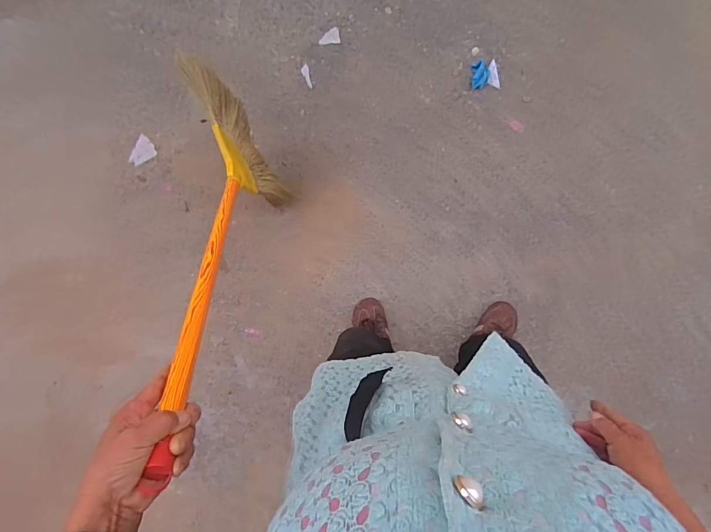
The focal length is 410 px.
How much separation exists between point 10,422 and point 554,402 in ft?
5.53

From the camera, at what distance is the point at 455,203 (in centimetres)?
118.4

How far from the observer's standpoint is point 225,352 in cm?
124.7

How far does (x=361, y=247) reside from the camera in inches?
47.91

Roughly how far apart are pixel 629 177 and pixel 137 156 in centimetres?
143.4

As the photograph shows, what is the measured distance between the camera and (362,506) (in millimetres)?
206

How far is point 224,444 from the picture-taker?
1268 mm

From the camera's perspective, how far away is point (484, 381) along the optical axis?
0.50 meters

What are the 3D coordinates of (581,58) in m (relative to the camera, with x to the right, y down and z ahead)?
(0.628, -0.576, 1.130)

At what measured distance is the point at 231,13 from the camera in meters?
1.17

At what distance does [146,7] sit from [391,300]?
1103 mm

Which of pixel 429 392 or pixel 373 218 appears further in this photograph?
pixel 373 218

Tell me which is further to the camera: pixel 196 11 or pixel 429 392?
pixel 196 11

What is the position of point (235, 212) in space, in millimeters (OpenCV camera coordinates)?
(-360, -161, 1220)

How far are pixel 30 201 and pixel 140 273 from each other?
39.7 cm

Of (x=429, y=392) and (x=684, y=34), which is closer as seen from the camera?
(x=429, y=392)

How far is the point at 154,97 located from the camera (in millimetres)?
1192

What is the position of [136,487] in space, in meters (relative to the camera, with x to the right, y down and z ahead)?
(-0.190, 0.193, 0.353)

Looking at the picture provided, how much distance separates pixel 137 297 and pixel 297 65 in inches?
34.06

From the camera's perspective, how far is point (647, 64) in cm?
113.4

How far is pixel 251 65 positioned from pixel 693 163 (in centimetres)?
129.7
